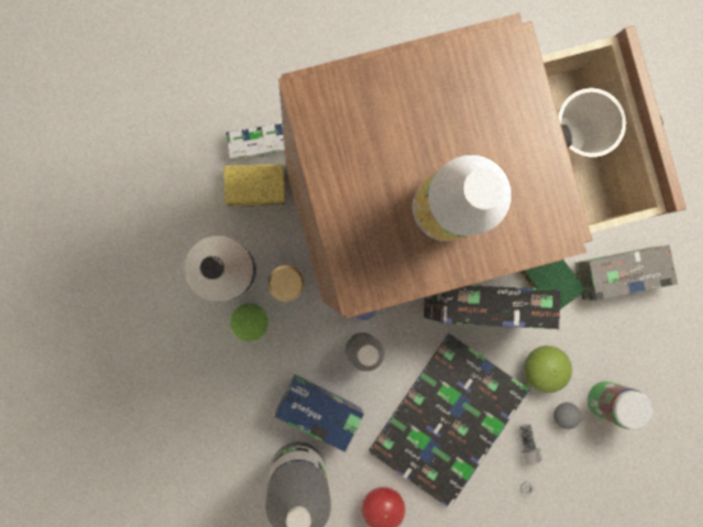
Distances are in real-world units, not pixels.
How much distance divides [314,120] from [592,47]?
39.3 cm

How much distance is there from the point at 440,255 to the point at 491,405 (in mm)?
662

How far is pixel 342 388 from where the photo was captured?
1.425m

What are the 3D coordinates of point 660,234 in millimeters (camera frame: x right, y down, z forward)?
(503, -48, 1463)

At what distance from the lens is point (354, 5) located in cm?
144.0

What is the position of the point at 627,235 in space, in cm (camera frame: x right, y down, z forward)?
(44.9, -4.6, 146.0)

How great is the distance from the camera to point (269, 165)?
54.58 inches

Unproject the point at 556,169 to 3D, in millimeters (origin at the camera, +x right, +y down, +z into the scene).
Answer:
(190, -87, 826)

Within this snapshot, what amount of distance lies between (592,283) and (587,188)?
290mm

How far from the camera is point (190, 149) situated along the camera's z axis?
4.653 ft

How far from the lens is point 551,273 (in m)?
1.419

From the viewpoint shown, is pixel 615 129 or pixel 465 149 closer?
pixel 465 149

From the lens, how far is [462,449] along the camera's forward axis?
1416 millimetres

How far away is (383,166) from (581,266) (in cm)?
70.0

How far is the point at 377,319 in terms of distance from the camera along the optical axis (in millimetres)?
1431

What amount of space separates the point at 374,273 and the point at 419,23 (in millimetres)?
754

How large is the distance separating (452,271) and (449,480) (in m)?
0.687

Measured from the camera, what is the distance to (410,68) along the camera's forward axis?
0.819 m

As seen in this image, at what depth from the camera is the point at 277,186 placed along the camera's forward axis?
1386 mm
